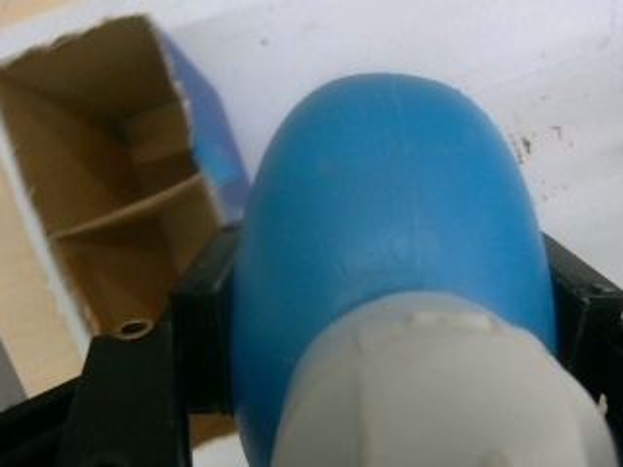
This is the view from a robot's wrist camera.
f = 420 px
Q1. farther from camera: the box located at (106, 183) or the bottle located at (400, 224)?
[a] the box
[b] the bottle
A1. [a] the box

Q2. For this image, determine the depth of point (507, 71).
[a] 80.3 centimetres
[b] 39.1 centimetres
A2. [b] 39.1 centimetres

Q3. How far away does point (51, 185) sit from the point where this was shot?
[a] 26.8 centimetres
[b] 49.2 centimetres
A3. [a] 26.8 centimetres

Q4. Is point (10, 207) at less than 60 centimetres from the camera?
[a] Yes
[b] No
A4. [a] Yes

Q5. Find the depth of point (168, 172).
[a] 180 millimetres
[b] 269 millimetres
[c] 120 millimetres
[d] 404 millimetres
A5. [d] 404 millimetres

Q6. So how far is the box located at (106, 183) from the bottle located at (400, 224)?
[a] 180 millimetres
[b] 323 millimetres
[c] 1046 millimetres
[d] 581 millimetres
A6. [b] 323 millimetres

